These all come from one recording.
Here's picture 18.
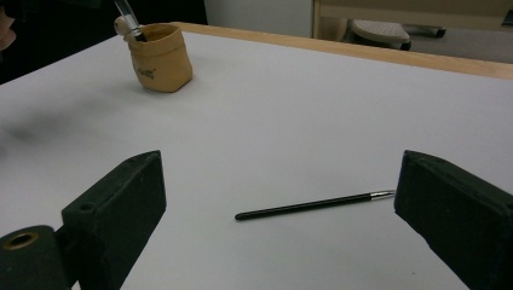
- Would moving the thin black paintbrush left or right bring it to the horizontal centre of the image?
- left
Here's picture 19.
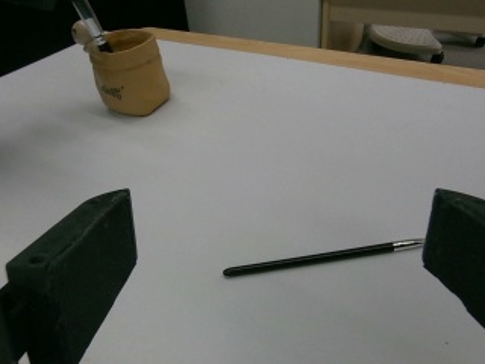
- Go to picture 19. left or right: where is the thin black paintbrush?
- right
